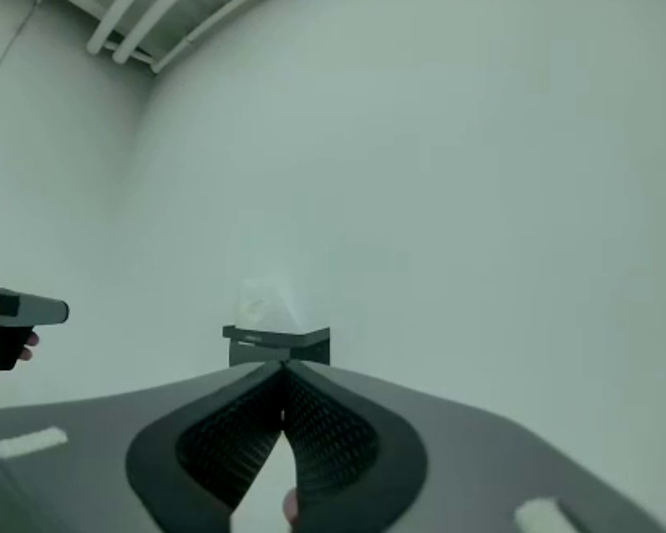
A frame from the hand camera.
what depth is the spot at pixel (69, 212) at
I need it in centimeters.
86.2 cm from the camera.
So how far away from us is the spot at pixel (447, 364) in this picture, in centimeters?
Estimated at 43.5 cm.
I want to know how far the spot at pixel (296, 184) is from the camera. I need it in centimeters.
It's about 61.4 cm away.
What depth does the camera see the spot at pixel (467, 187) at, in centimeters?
45.3 cm, roughly.
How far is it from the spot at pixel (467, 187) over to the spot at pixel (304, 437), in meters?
Estimated: 0.506 m.
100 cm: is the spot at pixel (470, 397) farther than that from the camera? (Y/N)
N.
